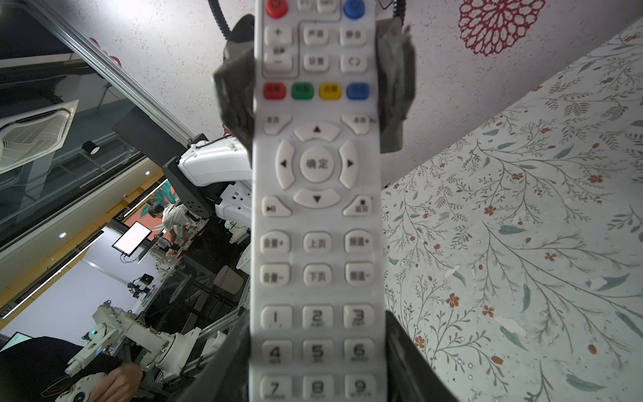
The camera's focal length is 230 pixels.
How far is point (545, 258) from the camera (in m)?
0.296
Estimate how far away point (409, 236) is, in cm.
47.9
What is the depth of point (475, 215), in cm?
40.4
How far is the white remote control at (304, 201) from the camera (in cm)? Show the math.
Real size ≈ 4.4 cm
Edges: (253, 201), (379, 201)
Apparent size = 379 - 253 = 126 px
Depth = focal length · real size / apparent size = 230 · 4.4 / 126 = 8.0 cm
